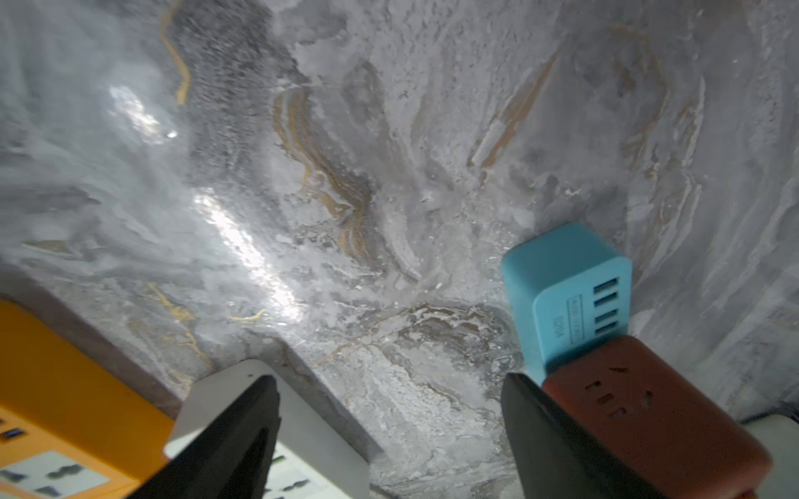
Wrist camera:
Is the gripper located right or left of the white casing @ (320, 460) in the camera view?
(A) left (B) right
B
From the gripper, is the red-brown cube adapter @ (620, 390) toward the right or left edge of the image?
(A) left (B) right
B
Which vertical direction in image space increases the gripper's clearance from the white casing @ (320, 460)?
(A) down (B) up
B
